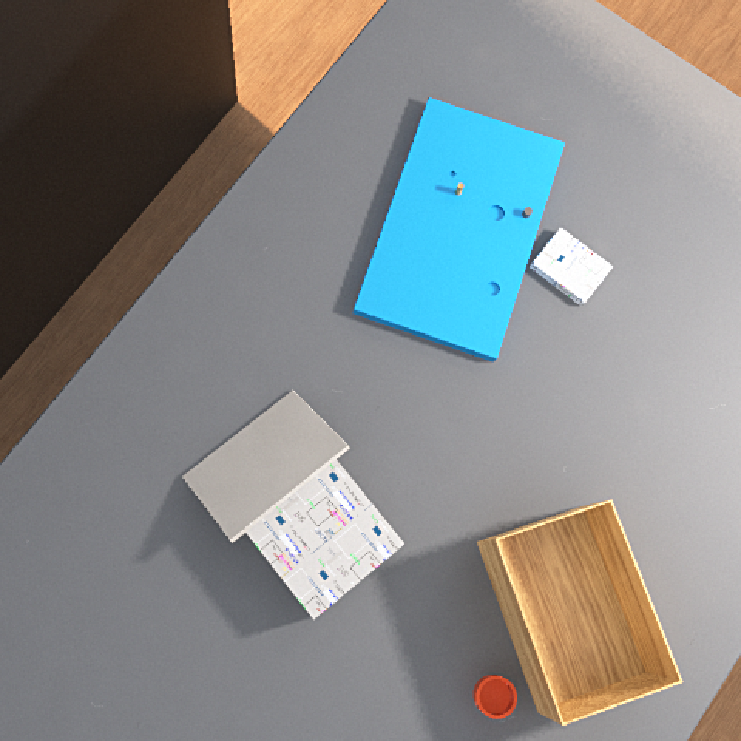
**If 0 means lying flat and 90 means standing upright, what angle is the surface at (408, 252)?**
Roughly 0 deg

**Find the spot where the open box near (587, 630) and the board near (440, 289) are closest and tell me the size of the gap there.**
Roughly 14 cm

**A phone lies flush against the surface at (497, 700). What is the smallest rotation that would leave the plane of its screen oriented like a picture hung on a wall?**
Roughly 89 deg

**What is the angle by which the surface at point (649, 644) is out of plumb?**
Roughly 0 deg

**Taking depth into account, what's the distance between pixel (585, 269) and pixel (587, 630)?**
Roughly 31 cm

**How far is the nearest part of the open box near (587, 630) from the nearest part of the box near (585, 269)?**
Roughly 17 cm

